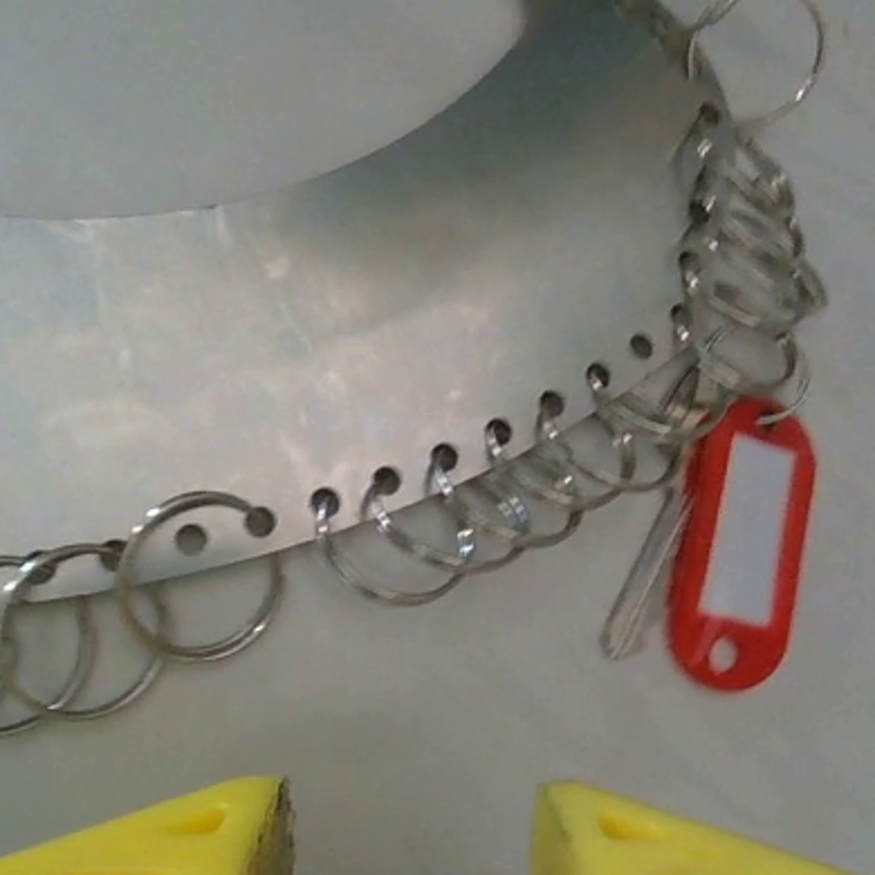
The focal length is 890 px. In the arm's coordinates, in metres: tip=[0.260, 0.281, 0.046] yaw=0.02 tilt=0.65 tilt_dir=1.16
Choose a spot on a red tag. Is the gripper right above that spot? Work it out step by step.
Red tag: at (741, 555)
Spot straight below the gripper: (340, 767)
Gap right in the image ≈ 0.067 m
Gap up in the image ≈ 0.031 m
Image right, in the arm's axes = (cos(yaw), sin(yaw)) = (cos(0.02), sin(0.02)) = (1.000, 0.020)
Image up, in the arm's axes = (-sin(yaw), cos(yaw)) = (-0.020, 1.000)
Move = gap right × image right + gap up × image up = 0.067 × (1.000, 0.020) + 0.031 × (-0.020, 1.000) = (0.066, 0.032) m
New position = tip + move = (0.260, 0.281) + (0.066, 0.032) = (0.326, 0.313) m
Length of the move = √(0.066² + 0.032²) = 0.073 m
Lined up (within 0.02 m)? 0.073 ≥ 0.02, so no
